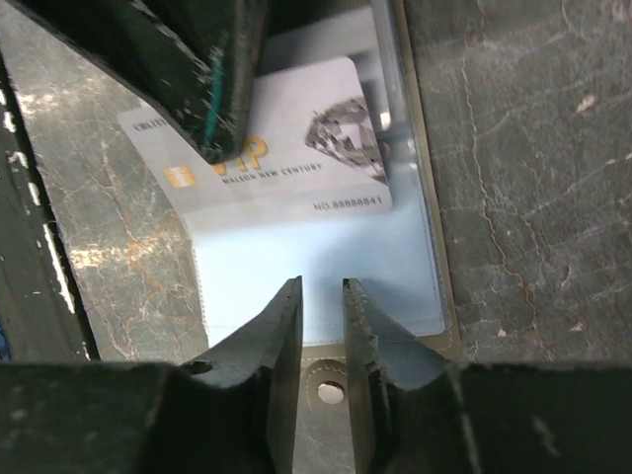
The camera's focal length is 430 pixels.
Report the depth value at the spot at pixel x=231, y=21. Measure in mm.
104
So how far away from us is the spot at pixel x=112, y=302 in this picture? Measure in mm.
208
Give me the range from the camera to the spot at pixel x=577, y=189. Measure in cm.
13.1
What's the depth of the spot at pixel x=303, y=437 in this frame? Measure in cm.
19.0
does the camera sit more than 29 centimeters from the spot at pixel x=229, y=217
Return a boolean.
false
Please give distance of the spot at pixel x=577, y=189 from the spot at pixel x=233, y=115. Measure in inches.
4.2
